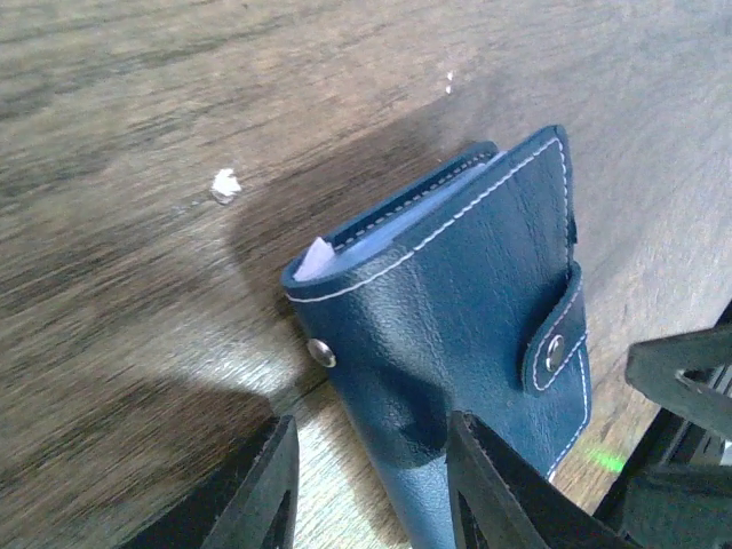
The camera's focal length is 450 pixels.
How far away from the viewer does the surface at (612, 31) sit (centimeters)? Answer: Depth: 15.4 centimeters.
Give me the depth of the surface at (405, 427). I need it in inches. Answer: That's 3.6 inches.
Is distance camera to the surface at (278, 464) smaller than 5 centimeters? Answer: no
